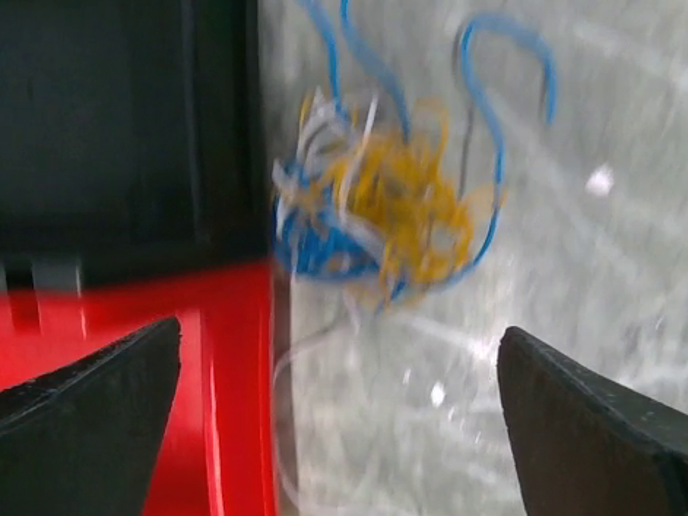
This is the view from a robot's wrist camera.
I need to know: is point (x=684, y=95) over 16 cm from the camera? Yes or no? yes
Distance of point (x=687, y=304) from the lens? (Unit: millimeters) Looks like 227 mm.
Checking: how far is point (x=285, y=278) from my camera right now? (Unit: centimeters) 22.7 cm or so.
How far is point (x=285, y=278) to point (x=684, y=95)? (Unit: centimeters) approx 16.8 cm
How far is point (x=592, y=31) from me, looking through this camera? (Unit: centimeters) I'd say 21.0 cm.
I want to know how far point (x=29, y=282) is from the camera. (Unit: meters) It's roughly 0.148 m from the lens.
